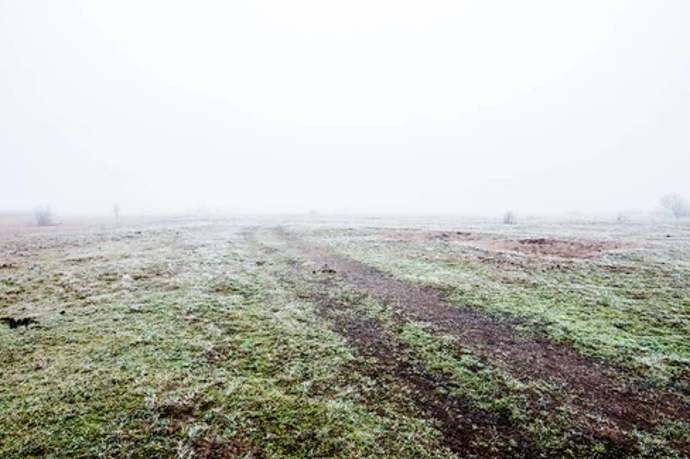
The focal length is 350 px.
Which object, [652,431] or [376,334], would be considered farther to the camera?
[376,334]

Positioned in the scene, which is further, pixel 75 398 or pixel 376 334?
pixel 376 334

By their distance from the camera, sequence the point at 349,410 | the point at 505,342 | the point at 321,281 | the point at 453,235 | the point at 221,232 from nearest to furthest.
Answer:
the point at 349,410
the point at 505,342
the point at 321,281
the point at 453,235
the point at 221,232

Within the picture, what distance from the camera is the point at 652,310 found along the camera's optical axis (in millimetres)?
10927

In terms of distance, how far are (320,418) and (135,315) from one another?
7481 millimetres

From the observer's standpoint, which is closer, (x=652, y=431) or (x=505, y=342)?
(x=652, y=431)

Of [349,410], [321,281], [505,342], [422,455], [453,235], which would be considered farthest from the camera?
[453,235]

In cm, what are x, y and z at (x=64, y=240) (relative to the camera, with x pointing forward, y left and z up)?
(2944, 2252, -90)

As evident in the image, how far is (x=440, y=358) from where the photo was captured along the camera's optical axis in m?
8.26

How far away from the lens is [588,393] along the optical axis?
22.3 feet

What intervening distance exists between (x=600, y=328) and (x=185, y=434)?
10.5 meters

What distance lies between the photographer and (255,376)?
7353mm

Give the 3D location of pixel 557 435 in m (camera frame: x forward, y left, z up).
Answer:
(5.59, -3.39, -3.28)

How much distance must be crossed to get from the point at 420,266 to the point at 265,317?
9899mm

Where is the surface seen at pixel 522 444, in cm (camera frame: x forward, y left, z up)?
(542, -273, -329)

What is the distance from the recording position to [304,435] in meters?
5.59

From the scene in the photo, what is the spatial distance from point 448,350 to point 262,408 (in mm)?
4615

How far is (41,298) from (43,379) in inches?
270

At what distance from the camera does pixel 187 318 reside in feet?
34.6

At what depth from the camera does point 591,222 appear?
4759cm

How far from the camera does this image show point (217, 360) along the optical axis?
7969 millimetres

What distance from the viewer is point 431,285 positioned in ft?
47.2

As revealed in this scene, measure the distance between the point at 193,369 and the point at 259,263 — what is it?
12.0m
